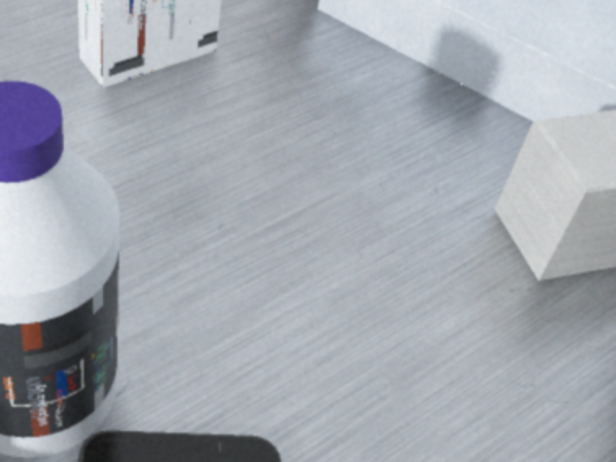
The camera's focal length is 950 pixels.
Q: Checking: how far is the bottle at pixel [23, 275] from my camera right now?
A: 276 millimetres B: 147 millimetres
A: A: 276 millimetres
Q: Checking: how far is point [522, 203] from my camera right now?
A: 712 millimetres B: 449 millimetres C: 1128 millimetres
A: B: 449 millimetres
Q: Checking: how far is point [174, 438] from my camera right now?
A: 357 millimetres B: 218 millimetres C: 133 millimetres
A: A: 357 millimetres
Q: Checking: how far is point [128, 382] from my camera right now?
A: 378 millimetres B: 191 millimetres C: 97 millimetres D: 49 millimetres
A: A: 378 millimetres
